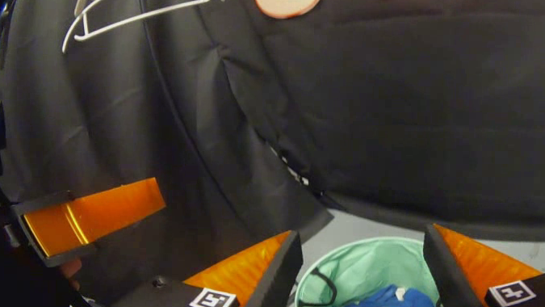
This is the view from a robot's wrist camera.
Question: What's the z-distance of the surface at [472, 302] from the camera (inches)?
Answer: 2.3

Question: Tell me the distance between the surface at [271, 64] and the surface at [354, 164]. Use inches.
Answer: 20.7

Question: Quick one: depth of the surface at [271, 64] (inches)?
Answer: 35.2

Question: Given the surface at [433, 194] and the surface at [262, 174], return the one closer to the camera.
Answer: surface at [433, 194]

Question: What's the distance from my viewpoint to the surface at [291, 193] (inches)?
Answer: 43.2

Question: What distance is there between the surface at [433, 194] and the surface at [262, 174] (inches)?
Answer: 27.1

Question: 20 inches — is the surface at [347, 237] closer than that to the camera? Reply YES or NO.
Answer: NO.

